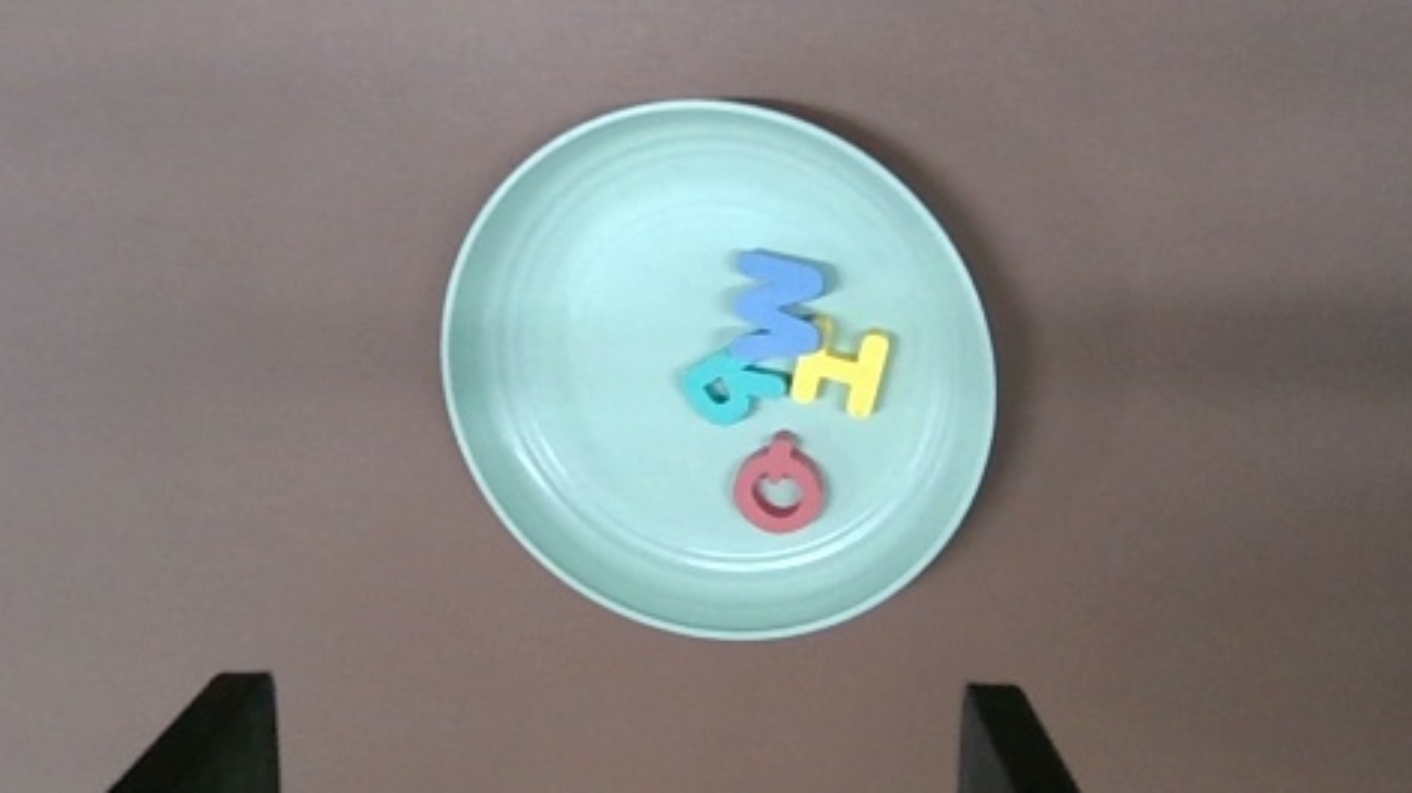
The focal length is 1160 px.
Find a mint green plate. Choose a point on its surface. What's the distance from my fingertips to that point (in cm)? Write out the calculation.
Where the fingertips would meet: at (621, 741), depth ≈ 16.4 cm
Mint green plate: at (596, 288), depth ≈ 43.1 cm
Ahead = object depth − fingertip depth = 43.1 − 16.4 = 26.7 cm
Right of the fingertips ≈ -2.6 cm
Down from the fingertips ≈ -6.8 cm
Distance = √(ahead² + right² + down²) = √(26.7² + (-2.6)² + (-6.8)²) = 27.7 cm
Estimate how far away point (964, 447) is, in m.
0.394
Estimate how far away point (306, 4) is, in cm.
43.3
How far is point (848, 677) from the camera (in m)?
0.453
